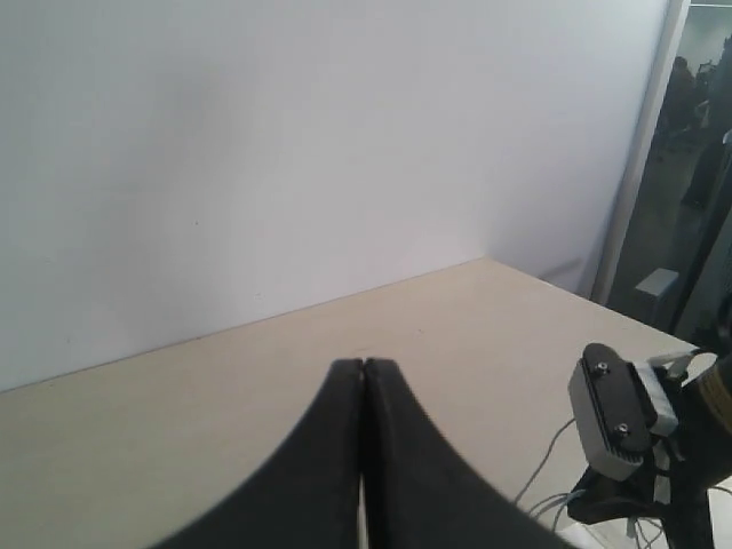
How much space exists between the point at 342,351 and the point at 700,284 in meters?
1.000

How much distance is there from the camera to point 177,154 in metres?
0.659

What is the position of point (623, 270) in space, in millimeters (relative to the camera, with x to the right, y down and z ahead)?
(738, 61, 1607)

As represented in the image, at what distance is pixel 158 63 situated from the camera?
2.005 feet

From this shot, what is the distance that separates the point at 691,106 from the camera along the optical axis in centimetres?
153.2

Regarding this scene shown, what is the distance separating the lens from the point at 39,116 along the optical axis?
0.558 meters

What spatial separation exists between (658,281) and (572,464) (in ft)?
2.612

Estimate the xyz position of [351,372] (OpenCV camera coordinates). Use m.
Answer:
(-0.002, 0.024, 0.108)

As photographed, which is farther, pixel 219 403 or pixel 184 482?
pixel 219 403

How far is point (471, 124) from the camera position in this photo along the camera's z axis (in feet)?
3.233

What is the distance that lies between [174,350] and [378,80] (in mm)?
467

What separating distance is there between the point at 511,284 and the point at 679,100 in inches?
33.14

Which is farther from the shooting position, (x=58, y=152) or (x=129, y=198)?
(x=129, y=198)

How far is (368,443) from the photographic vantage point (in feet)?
0.317

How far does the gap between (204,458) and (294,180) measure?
1.238 feet

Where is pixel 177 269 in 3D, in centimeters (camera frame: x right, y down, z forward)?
(-23.4, 2.6, 71.1)

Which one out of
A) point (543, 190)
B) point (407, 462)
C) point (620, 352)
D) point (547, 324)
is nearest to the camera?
point (407, 462)

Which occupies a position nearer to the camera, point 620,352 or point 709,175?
point 620,352

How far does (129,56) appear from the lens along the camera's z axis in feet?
1.937

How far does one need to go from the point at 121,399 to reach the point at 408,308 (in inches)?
17.60

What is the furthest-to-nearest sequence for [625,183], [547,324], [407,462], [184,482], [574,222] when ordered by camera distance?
[625,183], [574,222], [547,324], [184,482], [407,462]

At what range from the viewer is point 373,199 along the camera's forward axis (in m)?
0.891

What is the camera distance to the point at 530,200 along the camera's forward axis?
1194 millimetres
